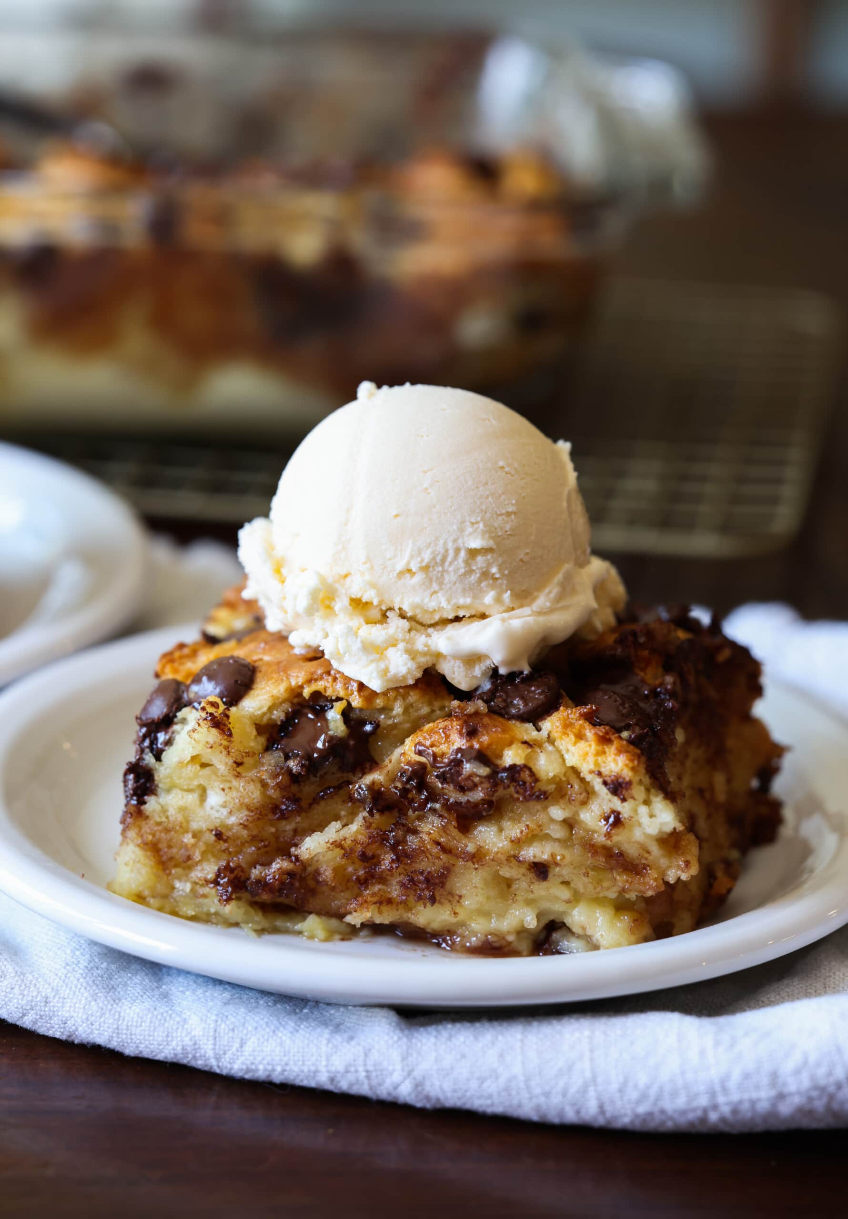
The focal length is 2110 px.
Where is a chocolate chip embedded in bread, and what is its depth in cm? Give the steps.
Location: (520, 695)
Edges: (471, 695), (560, 695)
Size in pixels = 560 - 471 = 89 px
True size: about 1.4 cm
Distance from the camera = focal length * true size / size in pixels = 2110 * 1.4 / 89 = 33.2 cm
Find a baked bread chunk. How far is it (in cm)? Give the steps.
Location: (453, 789)
Edges: (126, 794), (770, 779)
Size in pixels = sqrt((770 - 126)^2 + (794 - 779)^2) = 644 px
True size: about 10.4 cm
Distance from the camera = focal length * true size / size in pixels = 2110 * 10.4 / 644 = 34.1 cm
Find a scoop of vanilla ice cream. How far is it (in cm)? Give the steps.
Location: (426, 539)
Edges: (243, 528), (612, 568)
Size in pixels = sqrt((612 - 243)^2 + (568 - 528)^2) = 371 px
True size: about 6.1 cm
Distance from the camera = focal length * true size / size in pixels = 2110 * 6.1 / 371 = 34.7 cm
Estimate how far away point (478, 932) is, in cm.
33.8
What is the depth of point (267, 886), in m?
0.340
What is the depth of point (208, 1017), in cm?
31.3
